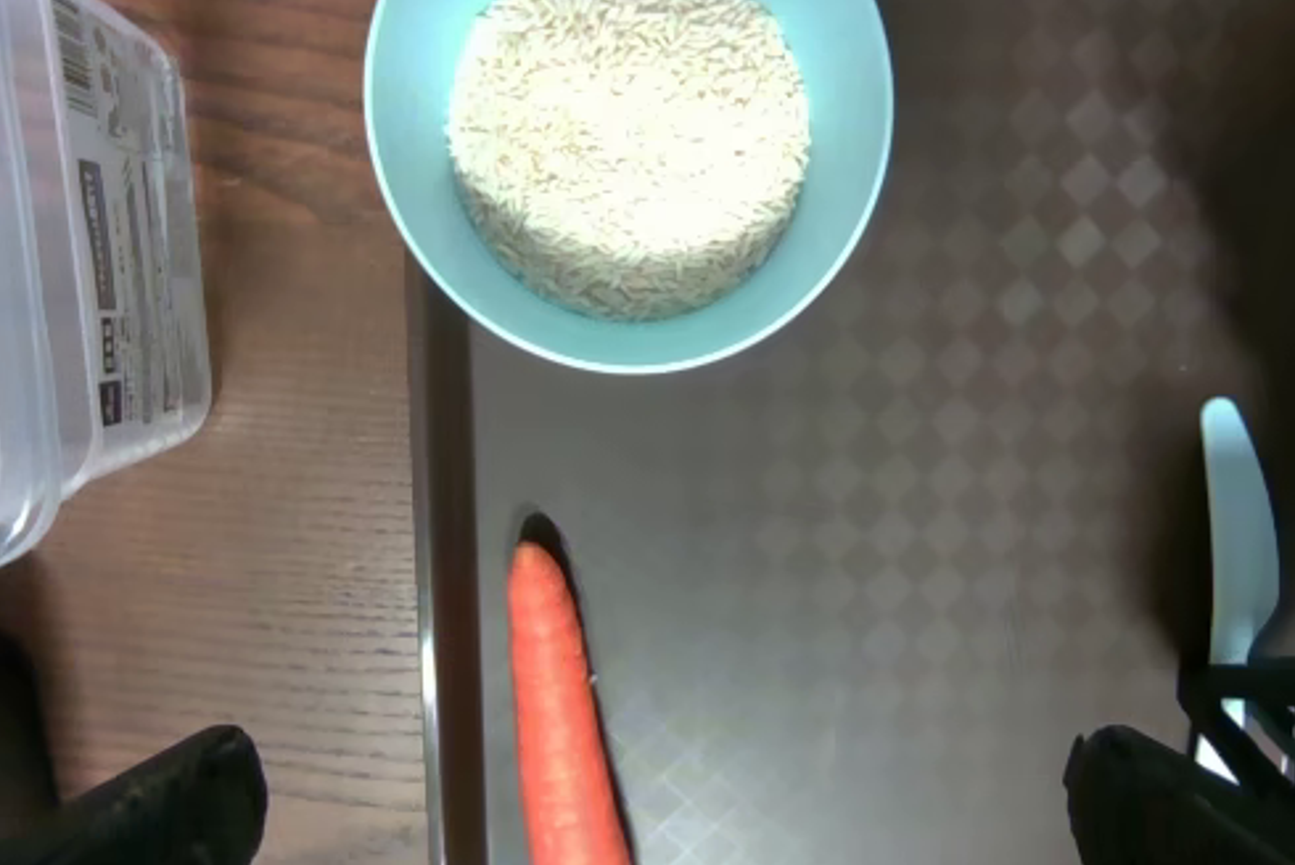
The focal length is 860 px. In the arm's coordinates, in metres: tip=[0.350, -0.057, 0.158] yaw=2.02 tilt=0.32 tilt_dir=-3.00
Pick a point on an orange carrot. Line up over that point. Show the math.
Orange carrot: at (580, 861)
Going straight down, the gripper lands at: (614, 498)
Error right in the image ≈ -0.011 m
Error up in the image ≈ -0.103 m
Image right, in the arm's axes = (cos(yaw), sin(yaw)) = (cos(2.02), sin(2.02)) = (-0.434, 0.901)
Image up, in the arm's axes = (-sin(yaw), cos(yaw)) = (-0.901, -0.434)
Move = error right × image right + error up × image up = -0.011 × (-0.434, 0.901) + (-0.103) × (-0.901, -0.434) = (0.098, 0.035) m
Target = tip + move = (0.350, -0.057) + (0.098, 0.035) = (0.448, -0.022) m
Length of the move = √(0.098² + 0.035²) = 0.104 m
Lined up to begin with (within 0.02 m)? 0.104 ≥ 0.02, so no
